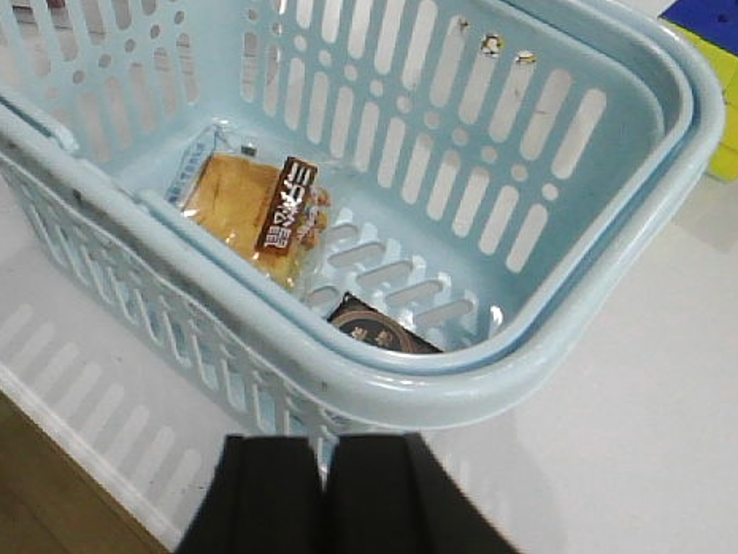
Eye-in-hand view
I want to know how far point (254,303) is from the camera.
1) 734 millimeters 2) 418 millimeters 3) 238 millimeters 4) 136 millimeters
3)
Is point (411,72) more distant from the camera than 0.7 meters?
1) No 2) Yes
1)
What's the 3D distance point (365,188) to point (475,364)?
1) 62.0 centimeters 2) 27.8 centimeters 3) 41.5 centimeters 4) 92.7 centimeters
2)
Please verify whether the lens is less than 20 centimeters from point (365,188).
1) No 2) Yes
1)
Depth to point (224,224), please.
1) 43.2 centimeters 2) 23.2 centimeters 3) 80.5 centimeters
1)
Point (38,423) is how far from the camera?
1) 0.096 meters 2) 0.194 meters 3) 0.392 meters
3)
